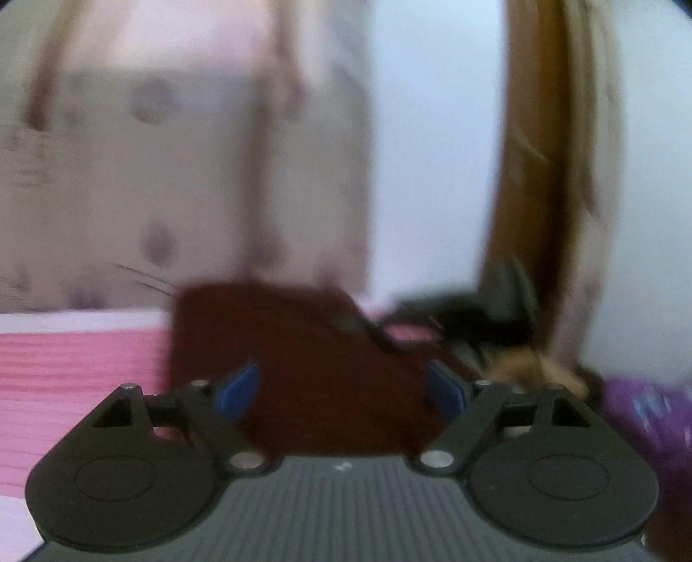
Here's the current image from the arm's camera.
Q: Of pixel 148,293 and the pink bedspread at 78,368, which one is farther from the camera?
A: pixel 148,293
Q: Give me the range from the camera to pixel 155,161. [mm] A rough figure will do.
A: 400 millimeters
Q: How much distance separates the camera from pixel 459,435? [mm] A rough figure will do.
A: 67 millimeters
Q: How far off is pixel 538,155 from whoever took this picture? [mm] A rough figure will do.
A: 878 millimeters
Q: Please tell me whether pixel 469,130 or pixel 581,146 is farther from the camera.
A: pixel 581,146
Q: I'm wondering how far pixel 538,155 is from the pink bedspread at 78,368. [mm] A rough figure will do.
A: 1254 millimeters
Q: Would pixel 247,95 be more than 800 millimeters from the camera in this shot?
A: no
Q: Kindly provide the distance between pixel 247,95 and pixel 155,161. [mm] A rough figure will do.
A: 175 millimeters
